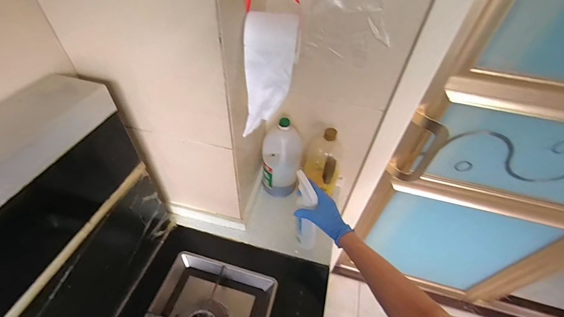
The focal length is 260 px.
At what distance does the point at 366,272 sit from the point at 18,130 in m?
0.639

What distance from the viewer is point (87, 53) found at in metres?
0.484

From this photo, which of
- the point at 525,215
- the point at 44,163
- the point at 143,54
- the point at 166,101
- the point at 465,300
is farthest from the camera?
the point at 465,300

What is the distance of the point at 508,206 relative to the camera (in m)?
0.934

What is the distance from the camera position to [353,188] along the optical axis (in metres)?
0.956

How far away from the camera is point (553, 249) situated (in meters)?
1.066

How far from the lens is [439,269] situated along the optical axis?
142.3cm

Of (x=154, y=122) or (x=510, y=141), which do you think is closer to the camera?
(x=154, y=122)

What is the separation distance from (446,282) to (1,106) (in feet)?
6.194

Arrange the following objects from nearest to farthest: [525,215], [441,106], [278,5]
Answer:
[278,5]
[441,106]
[525,215]

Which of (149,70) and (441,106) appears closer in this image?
(149,70)

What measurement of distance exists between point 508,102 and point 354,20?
0.469 metres

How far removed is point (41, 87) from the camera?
0.432 m

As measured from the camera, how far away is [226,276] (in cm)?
72.1

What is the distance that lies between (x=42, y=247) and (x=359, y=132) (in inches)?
39.69

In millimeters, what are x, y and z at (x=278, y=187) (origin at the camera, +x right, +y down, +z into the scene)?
(-12, 94, 842)

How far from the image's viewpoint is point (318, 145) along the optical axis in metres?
0.829

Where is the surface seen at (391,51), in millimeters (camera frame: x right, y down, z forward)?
(263, -256, 624)

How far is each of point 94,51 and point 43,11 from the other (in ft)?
0.277

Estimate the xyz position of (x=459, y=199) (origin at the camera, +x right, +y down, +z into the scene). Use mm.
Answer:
(649, 148, 946)

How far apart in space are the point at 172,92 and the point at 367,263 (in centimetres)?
51.7

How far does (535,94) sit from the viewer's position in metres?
0.647
